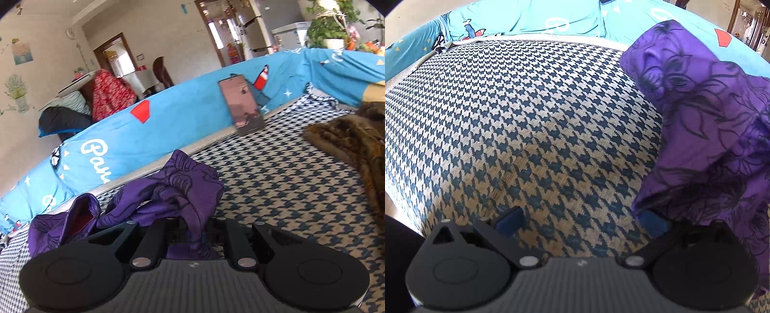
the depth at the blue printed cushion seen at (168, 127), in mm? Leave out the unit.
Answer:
459
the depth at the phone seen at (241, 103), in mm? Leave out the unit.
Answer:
428
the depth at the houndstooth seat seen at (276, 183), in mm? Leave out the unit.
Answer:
266
